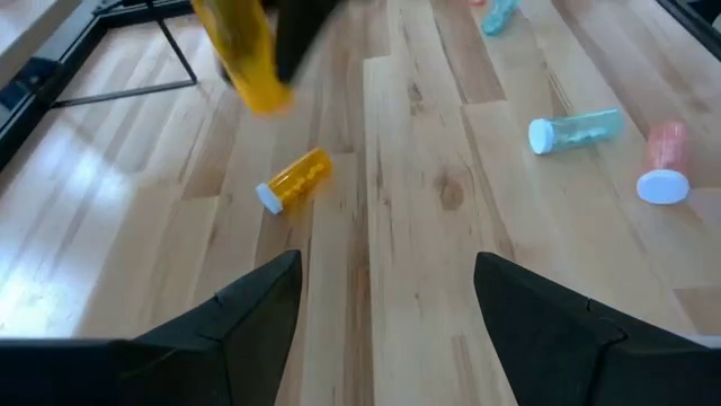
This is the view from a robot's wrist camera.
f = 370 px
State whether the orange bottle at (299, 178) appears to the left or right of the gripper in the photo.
left

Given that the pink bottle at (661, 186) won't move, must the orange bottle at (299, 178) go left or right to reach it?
right

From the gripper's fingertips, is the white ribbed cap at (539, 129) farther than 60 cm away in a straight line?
No.

